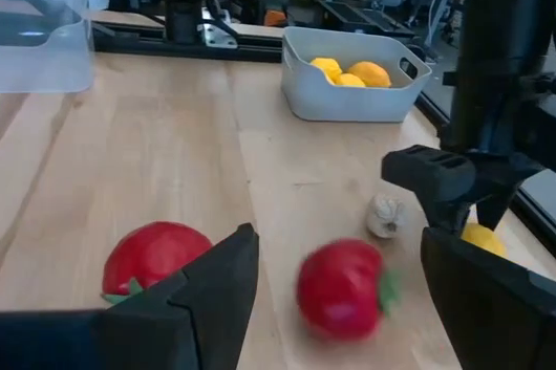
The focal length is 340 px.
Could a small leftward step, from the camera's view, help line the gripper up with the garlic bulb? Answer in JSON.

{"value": "no"}

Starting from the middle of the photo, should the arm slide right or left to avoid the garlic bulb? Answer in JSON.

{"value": "left"}

